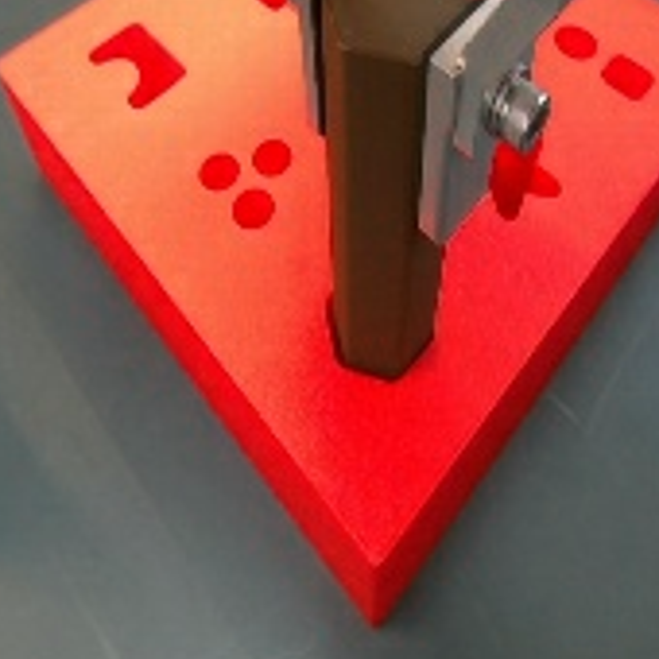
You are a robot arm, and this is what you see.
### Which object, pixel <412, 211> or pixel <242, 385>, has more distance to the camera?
pixel <242, 385>

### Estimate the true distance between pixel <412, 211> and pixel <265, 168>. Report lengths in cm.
around 9.7 cm

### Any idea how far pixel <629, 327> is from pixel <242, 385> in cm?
around 16.3 cm

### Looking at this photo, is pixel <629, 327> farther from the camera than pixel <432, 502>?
yes

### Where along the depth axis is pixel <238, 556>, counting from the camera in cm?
around 21.5 cm

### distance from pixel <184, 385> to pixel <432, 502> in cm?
around 11.4 cm

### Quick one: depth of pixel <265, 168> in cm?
around 22.7 cm

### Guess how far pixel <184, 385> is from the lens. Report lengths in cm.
around 24.5 cm

